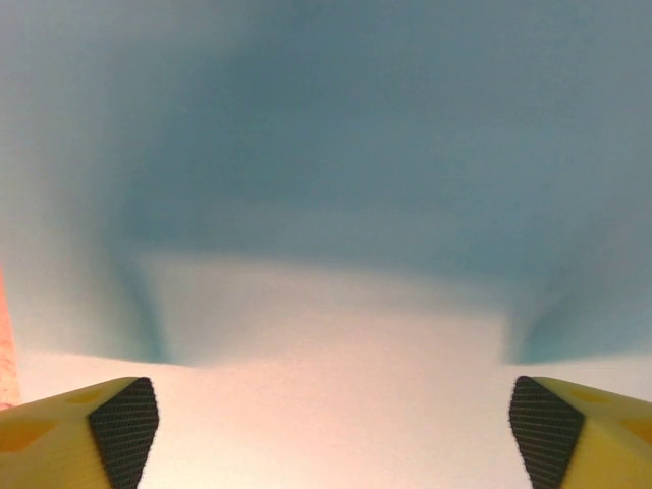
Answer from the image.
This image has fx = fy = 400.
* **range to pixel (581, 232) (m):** 0.09
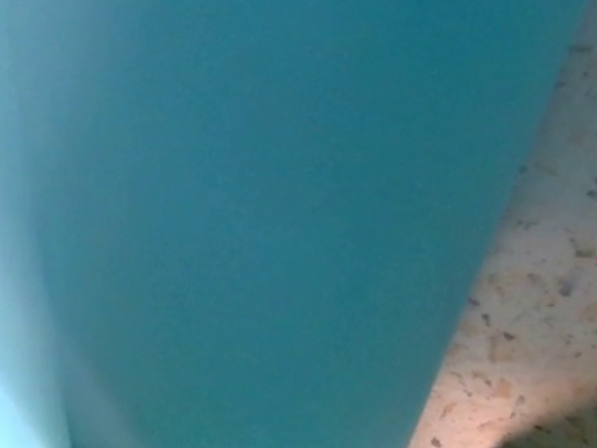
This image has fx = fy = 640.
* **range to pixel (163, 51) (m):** 0.07
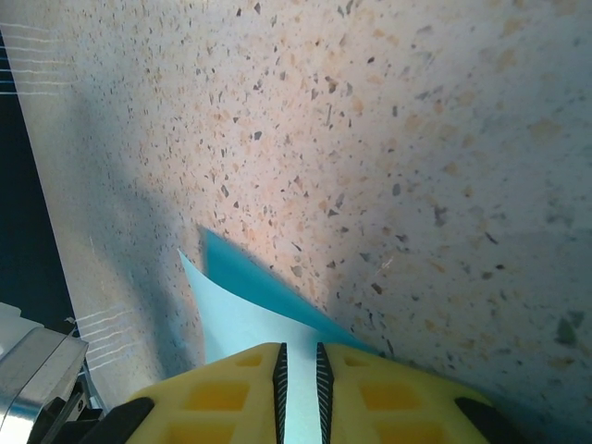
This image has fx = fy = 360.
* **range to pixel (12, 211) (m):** 0.63
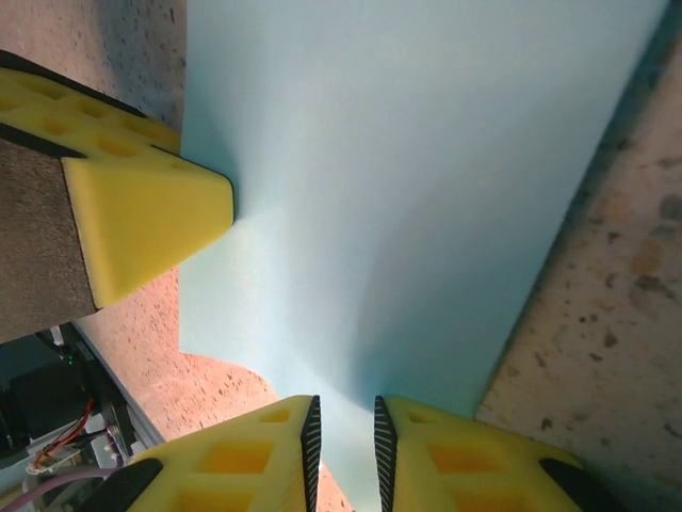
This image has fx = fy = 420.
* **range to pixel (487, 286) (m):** 0.07
